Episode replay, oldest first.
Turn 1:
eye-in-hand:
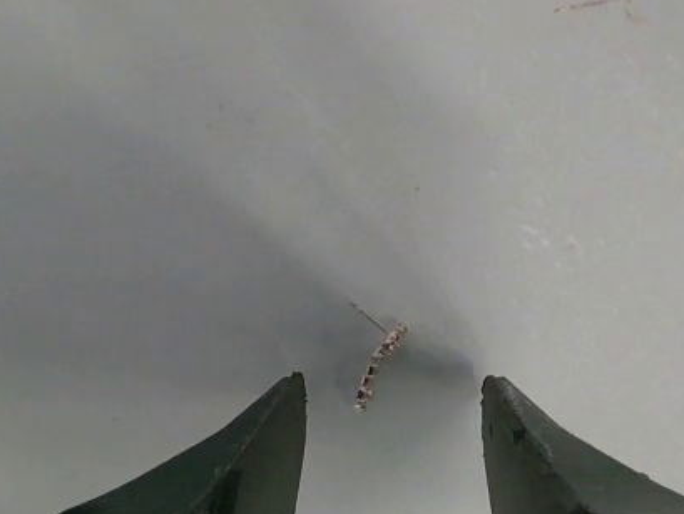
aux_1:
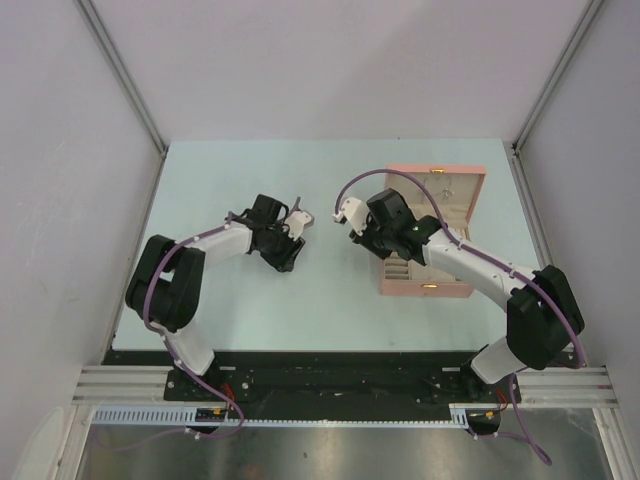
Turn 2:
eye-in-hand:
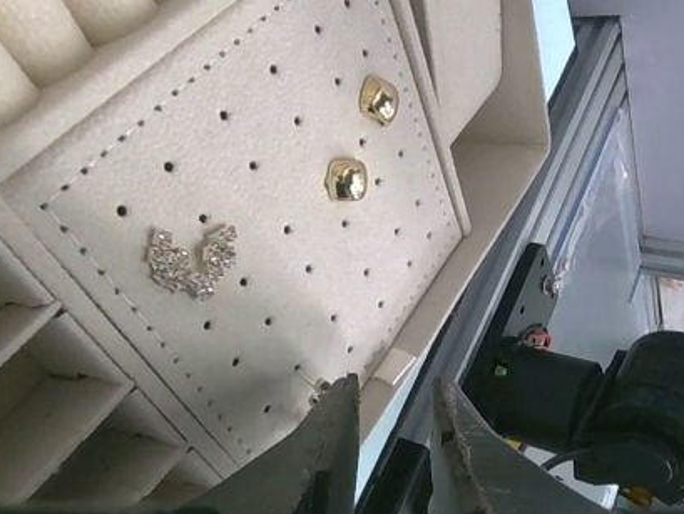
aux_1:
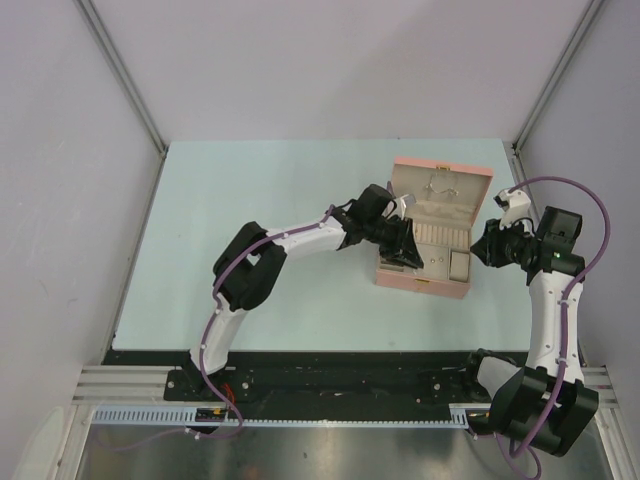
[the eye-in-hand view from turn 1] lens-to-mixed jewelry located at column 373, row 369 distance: 15.3 centimeters
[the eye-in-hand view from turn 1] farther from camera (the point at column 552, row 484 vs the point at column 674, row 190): the point at column 674, row 190
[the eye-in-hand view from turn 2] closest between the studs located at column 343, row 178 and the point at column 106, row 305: the point at column 106, row 305
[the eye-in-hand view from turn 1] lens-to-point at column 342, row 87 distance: 13.6 centimeters
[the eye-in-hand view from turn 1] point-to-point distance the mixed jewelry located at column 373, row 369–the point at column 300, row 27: 7.5 centimeters
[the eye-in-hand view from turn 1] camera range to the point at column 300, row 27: 13.3 centimeters
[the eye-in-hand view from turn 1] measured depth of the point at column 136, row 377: 15.4 centimeters
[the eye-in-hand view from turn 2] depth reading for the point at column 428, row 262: 19.2 centimeters
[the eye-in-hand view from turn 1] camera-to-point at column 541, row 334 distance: 15.1 centimeters
